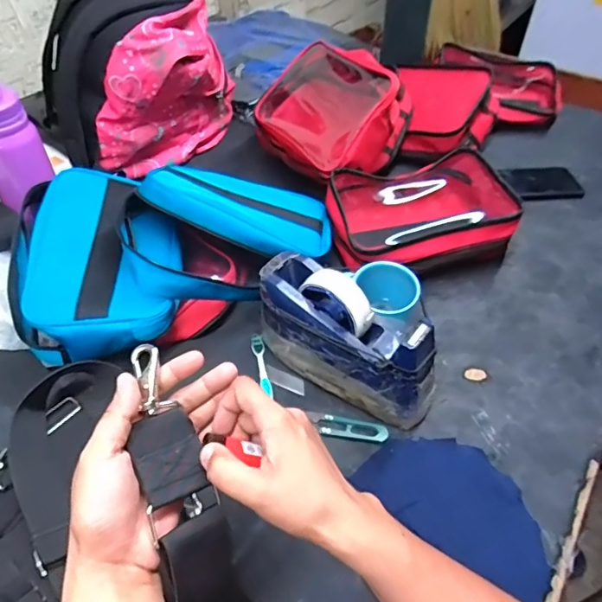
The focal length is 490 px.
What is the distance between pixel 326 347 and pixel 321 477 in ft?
0.681

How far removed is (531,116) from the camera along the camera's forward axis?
0.890 meters

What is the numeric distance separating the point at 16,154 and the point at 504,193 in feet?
2.131

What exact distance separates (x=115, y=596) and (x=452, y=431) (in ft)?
1.175

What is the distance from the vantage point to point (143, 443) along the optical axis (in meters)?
0.312

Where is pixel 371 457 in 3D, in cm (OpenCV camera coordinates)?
(7.1, 15.8, 49.3)

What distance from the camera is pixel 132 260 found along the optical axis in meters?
0.536

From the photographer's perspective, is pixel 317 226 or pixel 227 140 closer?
pixel 317 226

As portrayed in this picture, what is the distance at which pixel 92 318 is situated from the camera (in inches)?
20.58

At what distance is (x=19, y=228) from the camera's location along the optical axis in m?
0.621

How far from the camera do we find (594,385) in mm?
549

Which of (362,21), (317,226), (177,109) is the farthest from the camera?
(362,21)

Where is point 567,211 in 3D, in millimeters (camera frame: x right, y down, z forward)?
(422, -142, 774)

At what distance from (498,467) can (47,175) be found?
66.0 cm

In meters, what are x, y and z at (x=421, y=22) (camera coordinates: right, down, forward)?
(0.241, -0.556, 0.975)

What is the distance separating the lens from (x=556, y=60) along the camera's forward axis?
5.528 feet

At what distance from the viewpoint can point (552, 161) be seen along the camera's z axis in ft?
2.930

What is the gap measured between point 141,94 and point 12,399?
0.449 meters

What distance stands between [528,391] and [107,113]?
27.29 inches

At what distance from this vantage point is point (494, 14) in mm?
1543

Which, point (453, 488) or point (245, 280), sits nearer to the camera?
point (453, 488)

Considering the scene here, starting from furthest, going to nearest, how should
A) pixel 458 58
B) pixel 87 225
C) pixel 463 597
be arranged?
1. pixel 458 58
2. pixel 87 225
3. pixel 463 597
